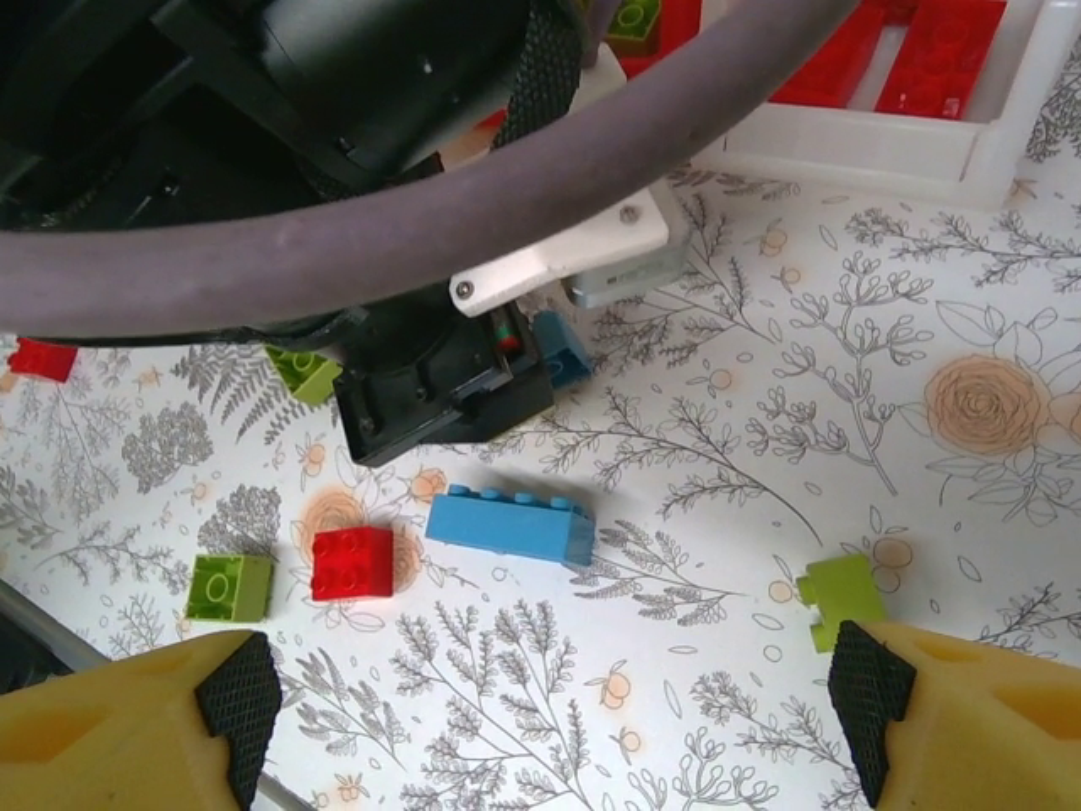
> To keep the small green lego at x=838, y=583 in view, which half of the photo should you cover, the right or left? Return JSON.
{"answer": "left"}
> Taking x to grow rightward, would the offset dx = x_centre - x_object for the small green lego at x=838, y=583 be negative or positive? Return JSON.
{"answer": "negative"}
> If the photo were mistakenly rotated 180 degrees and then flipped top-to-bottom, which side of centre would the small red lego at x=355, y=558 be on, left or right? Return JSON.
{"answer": "right"}
